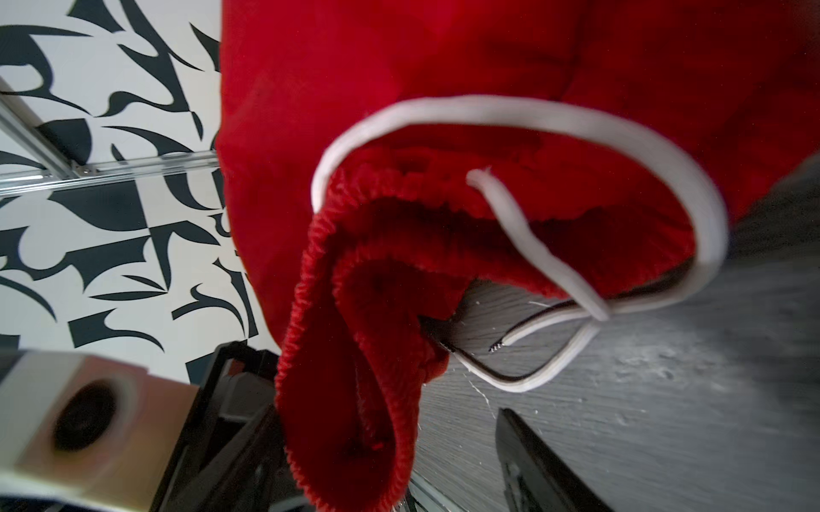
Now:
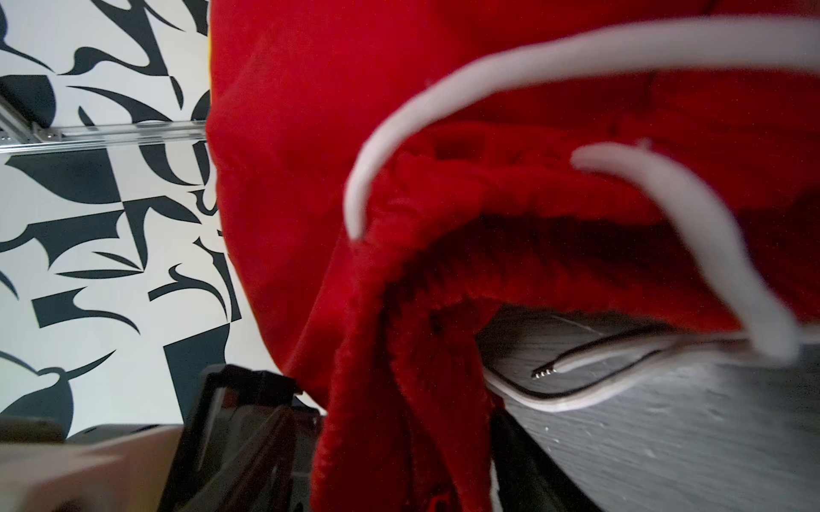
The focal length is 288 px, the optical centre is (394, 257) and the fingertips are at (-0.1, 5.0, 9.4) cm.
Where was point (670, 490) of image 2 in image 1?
[642, 455]
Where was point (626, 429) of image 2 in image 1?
[600, 401]
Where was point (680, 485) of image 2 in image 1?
[650, 449]
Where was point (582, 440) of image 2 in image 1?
[566, 418]
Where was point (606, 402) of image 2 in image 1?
[577, 377]
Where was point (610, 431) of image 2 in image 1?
[588, 405]
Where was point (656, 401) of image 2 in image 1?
[622, 371]
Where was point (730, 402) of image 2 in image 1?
[678, 363]
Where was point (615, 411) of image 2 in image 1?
[589, 385]
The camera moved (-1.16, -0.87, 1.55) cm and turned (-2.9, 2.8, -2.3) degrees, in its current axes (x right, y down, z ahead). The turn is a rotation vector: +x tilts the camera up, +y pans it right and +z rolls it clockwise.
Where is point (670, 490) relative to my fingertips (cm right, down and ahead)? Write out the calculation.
In image 1: (642, 455)
Lens distortion: small
With the camera's turn undone = (642, 455) rotated by (2.9, -2.8, 2.3) degrees = (604, 436)
Parallax in x = 604 − 670 = -66 px
Pixels from centre = 604 − 394 = 210 px
Depth = (focal length × move right − pixels from centre × move ahead) ÷ parallax = (288 × (-1.16) − 210 × 1.55) ÷ (-66) = (-334.08 − 325.5) ÷ (-66) = -659.58 ÷ (-66) = 10.0 cm
Right of the camera ≈ 9.7 cm
Down from the camera ≈ 7.6 cm
From the fingertips = (right, down, depth) − fingertips = (9.7, 7.6, 10.0) − (-0.1, 5.0, 9.4) = (9.8, 2.6, 0.6) cm
Between the fingers? no
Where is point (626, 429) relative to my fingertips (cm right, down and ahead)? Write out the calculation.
In image 1: (600, 401)
Lens distortion: small
With the camera's turn undone = (600, 401) rotated by (2.9, -2.8, 2.3) degrees = (570, 386)
Parallax in x = 570 − 626 = -56 px
Pixels from centre = 570 − 394 = 176 px
Depth = (focal length × move right − pixels from centre × move ahead) ÷ parallax = (288 × (-1.16) − 176 × 1.55) ÷ (-56) = (-334.08 − 272.8) ÷ (-56) = -606.88 ÷ (-56) = 10.8 cm
Right of the camera ≈ 8.8 cm
Down from the camera ≈ 6.0 cm
From the fingertips = (right, down, depth) − fingertips = (8.8, 6.0, 10.8) − (-0.1, 5.0, 9.4) = (8.9, 1.0, 1.4) cm
Between the fingers? no
